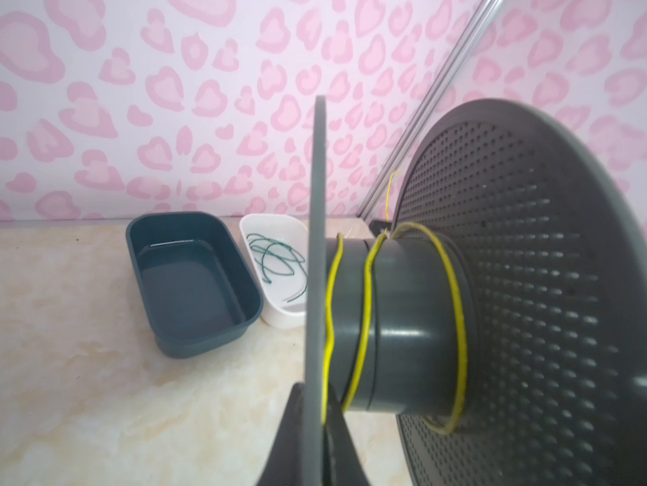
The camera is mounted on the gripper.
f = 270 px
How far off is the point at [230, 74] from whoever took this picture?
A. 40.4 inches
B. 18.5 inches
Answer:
B
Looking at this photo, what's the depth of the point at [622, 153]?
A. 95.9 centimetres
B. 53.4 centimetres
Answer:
B
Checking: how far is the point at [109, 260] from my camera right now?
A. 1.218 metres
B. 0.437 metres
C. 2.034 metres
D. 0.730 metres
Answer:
B
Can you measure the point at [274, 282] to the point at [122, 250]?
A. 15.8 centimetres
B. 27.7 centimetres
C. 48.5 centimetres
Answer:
B
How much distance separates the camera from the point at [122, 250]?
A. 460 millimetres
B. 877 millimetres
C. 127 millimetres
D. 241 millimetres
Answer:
A
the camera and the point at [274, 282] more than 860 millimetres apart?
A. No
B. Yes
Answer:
A
